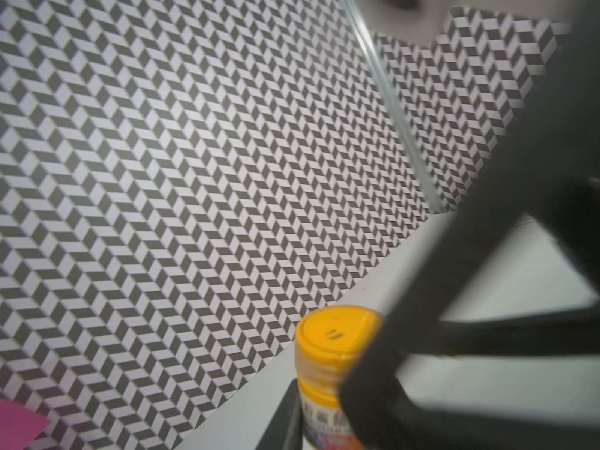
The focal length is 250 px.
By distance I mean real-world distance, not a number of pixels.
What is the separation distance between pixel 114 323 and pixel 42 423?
0.474ft

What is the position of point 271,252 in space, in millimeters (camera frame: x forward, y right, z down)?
(607, -61, 65)

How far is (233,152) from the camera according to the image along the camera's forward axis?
59.0 cm

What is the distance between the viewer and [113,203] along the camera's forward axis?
505 mm

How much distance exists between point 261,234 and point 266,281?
0.336 feet

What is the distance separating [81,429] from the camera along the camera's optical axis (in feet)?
1.531

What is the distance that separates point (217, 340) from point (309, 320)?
1.778ft

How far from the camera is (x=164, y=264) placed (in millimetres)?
527

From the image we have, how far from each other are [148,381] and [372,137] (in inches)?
30.03

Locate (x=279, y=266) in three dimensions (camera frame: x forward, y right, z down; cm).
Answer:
(61.1, -4.4, 9.7)

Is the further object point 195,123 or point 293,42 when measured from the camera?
point 293,42

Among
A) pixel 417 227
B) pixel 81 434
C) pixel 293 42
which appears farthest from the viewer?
pixel 417 227

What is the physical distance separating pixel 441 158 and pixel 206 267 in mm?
674

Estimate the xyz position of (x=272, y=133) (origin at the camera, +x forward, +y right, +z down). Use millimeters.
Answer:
(625, -59, -201)

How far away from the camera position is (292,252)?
0.626 m

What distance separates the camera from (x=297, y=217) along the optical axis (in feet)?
2.091

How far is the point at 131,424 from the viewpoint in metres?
0.489

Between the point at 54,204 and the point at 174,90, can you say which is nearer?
the point at 54,204

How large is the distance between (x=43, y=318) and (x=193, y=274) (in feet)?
0.723

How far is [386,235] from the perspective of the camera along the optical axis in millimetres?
722

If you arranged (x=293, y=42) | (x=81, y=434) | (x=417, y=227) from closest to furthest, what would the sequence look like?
1. (x=81, y=434)
2. (x=293, y=42)
3. (x=417, y=227)

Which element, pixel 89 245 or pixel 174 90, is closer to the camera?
pixel 89 245

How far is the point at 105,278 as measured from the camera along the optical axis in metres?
0.492
